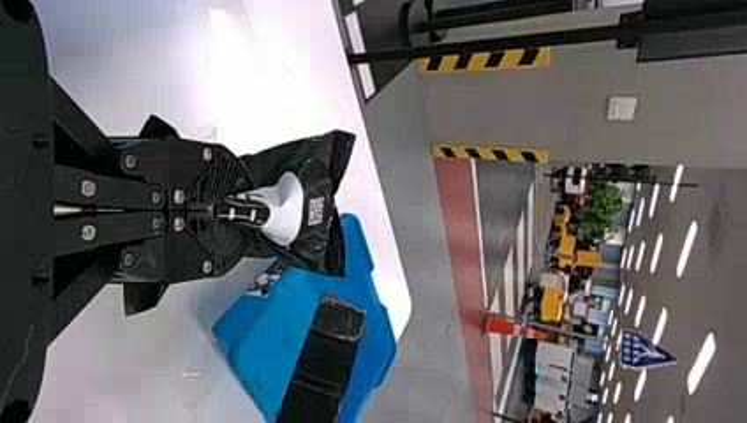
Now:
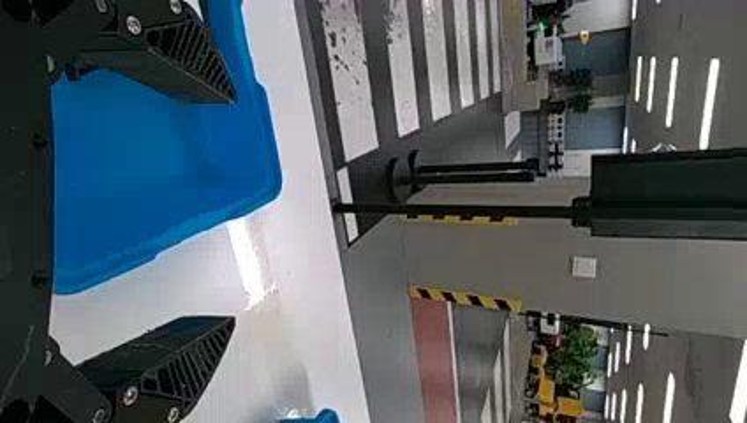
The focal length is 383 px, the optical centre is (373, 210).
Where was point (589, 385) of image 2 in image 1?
[609, 240]
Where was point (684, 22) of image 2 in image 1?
out of view
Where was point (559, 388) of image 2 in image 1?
[580, 243]
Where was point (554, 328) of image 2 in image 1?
[579, 188]
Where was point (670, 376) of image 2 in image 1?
[693, 224]
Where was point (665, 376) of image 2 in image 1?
[687, 225]
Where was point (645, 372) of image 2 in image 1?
[668, 223]
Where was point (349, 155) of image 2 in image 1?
[358, 1]
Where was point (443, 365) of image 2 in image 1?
[467, 224]
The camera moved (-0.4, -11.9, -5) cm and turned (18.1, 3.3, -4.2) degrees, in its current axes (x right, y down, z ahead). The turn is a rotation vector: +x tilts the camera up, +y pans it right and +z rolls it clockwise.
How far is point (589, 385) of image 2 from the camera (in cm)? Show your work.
Same point in image 1: (609, 240)
Lens distortion: small
Corrected for the turn = (609, 240) rotated by (-18.1, -3.3, 4.2) degrees = (590, 384)
Shift in x = 590 - 589 = 1 px, too small to triangulate
Estimated depth ≈ 976.6 cm
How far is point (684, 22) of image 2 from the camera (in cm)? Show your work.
Same point in image 1: out of view, so can't triangulate
Estimated depth ≈ 611.4 cm
